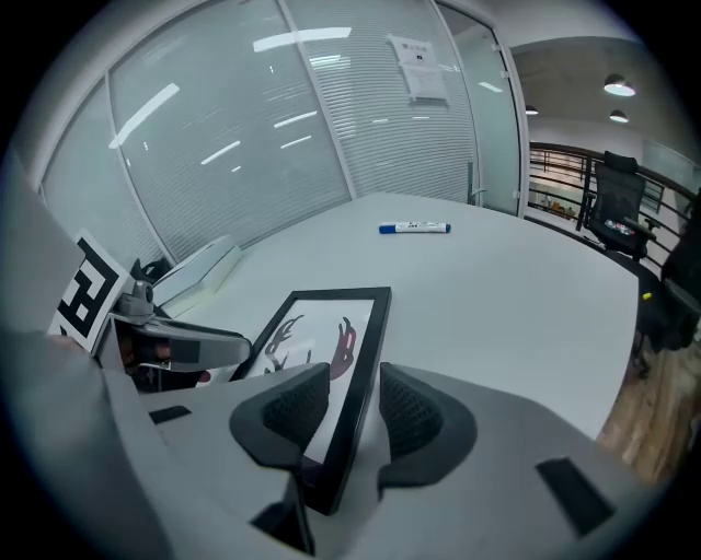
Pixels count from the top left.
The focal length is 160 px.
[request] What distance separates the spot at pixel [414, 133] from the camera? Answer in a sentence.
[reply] The range from the camera to the spot at pixel [414, 133] is 781 mm.
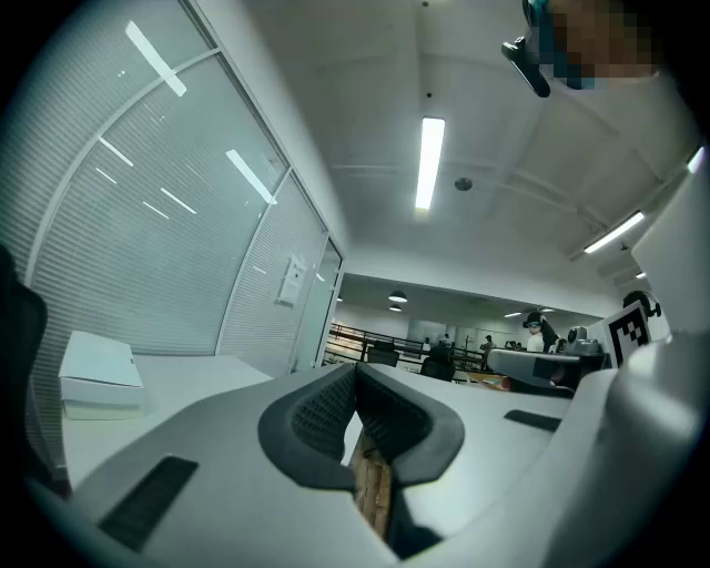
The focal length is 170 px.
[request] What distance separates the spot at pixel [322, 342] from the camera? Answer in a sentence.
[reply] The range from the camera to the spot at pixel [322, 342] is 2968 mm.
